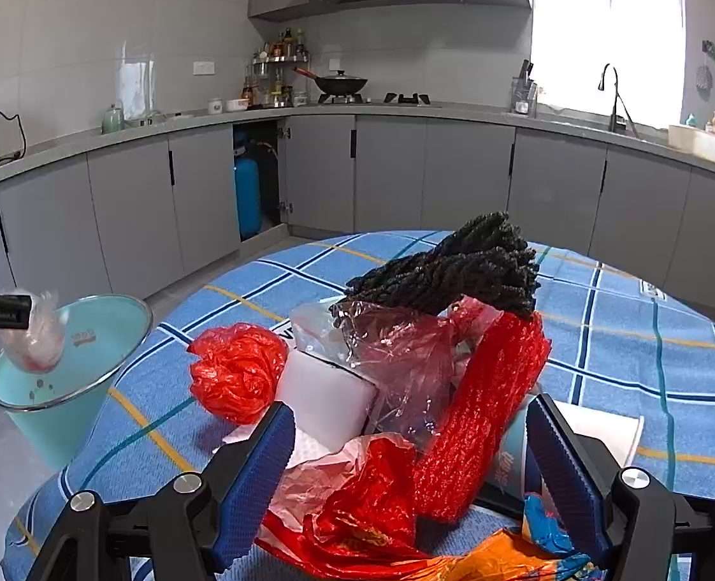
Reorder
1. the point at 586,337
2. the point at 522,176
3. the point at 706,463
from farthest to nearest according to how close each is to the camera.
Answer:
the point at 522,176
the point at 586,337
the point at 706,463

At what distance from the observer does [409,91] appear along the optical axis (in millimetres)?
2273

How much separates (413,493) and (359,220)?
6.868 feet

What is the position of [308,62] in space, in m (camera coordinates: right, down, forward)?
(-0.401, -1.644, 2.502)

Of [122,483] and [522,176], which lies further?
[522,176]

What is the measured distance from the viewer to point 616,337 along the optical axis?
0.320 metres

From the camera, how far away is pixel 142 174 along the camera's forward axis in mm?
1396

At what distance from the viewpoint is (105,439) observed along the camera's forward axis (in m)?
0.209

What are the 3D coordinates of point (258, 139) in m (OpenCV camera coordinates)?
(-0.604, -0.889, 2.171)

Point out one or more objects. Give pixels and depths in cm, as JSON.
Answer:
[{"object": "blue checked cloth", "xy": [699, 394], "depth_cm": 22.5}, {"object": "crumpled red bag", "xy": [236, 372], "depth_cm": 22.1}]

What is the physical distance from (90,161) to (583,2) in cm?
262.6

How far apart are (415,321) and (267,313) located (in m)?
0.204

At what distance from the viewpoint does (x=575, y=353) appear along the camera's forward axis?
12.06 inches

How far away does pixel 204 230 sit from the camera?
1803 millimetres

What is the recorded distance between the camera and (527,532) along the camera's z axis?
0.427 feet

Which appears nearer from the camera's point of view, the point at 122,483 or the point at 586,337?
the point at 122,483

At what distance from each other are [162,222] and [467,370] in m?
1.681

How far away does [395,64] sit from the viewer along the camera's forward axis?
224.5 centimetres
